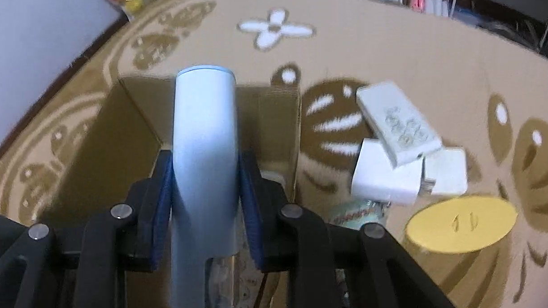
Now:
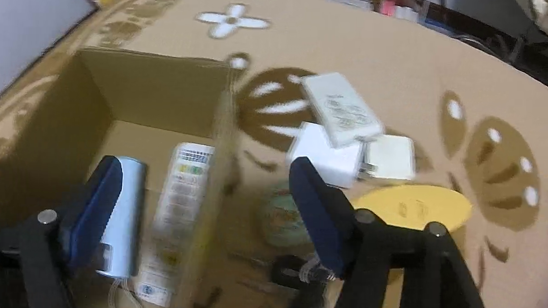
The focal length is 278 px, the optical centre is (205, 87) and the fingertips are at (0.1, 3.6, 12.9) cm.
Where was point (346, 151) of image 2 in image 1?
[407, 168]
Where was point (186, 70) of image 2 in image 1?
[248, 98]
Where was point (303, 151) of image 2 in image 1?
[365, 171]
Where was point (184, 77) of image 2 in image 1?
[245, 105]
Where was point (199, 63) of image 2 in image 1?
[262, 91]
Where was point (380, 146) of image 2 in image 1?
[439, 161]
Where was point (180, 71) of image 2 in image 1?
[240, 99]
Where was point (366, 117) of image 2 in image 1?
[423, 131]
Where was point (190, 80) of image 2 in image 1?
[251, 108]
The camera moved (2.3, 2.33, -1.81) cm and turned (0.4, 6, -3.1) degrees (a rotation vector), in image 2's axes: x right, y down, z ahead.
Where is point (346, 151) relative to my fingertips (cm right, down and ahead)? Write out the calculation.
In image 1: (407, 168)
Lens distortion: too large to triangulate
Estimated depth ≈ 21.1 cm
Right of the camera ≈ 12.1 cm
Down from the camera ≈ 5.4 cm
From the fingertips = (right, down, depth) − fingertips = (12.1, 5.4, 21.1) − (0.1, 3.6, 12.9) = (12.0, 1.8, 8.2) cm
Between the fingers? no
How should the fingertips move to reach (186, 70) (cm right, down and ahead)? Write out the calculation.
In image 1: (248, 98)
Lens distortion: small
Without the rotation = (248, 98) rotated by (-0.4, -6, 3.1) degrees = (218, 101)
Disparity in x = 218 − 186 = 32 px
Pixels from centre = 218 − 205 = 13 px
Depth = (focal length × move right − pixels from centre × move ahead) ÷ disparity = (278 × 2.3 − 13 × (-1.81)) ÷ 32 = (639.4 − (-23.53)) ÷ 32 = 662.93 ÷ 32 = 20.7 cm
Right of the camera = (x − centre x) × depth ÷ focal length = (186 − 205) × 20.7 ÷ 278 = -1.4 cm
Down from the camera = (y − centre y) × depth ÷ focal length = (70 − 87) × 20.7 ÷ 278 = -1.3 cm
From the fingertips = (right, down, depth) − fingertips = (-1.4, -1.3, 20.7) − (0.1, 3.6, 12.9) = (-1.5, -4.9, 7.8) cm
Between the fingers? no
